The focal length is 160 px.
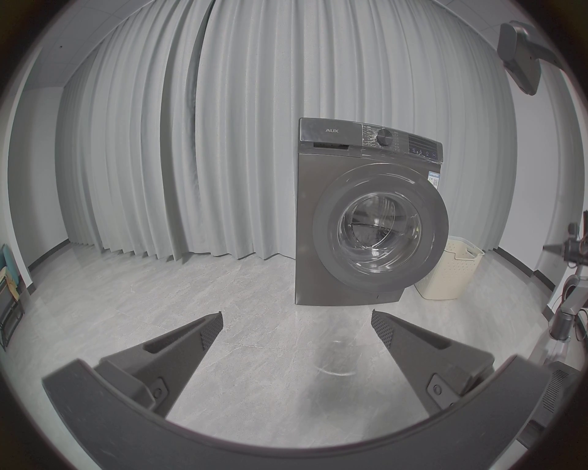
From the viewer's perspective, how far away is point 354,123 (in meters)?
0.450

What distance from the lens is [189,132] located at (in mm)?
816

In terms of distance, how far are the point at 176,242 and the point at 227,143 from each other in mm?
785

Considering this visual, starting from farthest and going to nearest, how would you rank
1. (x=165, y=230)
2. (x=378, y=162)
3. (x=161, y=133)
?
(x=165, y=230) → (x=161, y=133) → (x=378, y=162)

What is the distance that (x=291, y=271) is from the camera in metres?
1.084

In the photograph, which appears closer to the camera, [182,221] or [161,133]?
[161,133]

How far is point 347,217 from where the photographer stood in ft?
1.918

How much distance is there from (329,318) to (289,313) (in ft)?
0.652

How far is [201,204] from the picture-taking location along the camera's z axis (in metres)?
1.031

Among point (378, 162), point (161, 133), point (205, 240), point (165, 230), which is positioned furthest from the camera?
point (205, 240)

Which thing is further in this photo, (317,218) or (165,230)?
(165,230)

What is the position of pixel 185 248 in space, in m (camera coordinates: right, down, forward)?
(-0.862, 0.112, 1.130)

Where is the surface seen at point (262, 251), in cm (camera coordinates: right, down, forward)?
(-22.6, 12.5, 115.9)

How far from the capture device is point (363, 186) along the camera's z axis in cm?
47.3

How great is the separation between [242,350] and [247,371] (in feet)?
0.324

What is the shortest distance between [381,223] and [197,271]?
1189 mm

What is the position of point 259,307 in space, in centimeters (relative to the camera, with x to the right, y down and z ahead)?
(-17.4, 38.7, 78.1)

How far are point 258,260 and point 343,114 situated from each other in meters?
1.192

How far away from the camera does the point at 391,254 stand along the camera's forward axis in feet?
1.954

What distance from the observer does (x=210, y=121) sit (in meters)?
0.842

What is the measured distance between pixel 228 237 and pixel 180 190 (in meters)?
0.491

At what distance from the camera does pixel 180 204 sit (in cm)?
100.2

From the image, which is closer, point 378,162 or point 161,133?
point 378,162
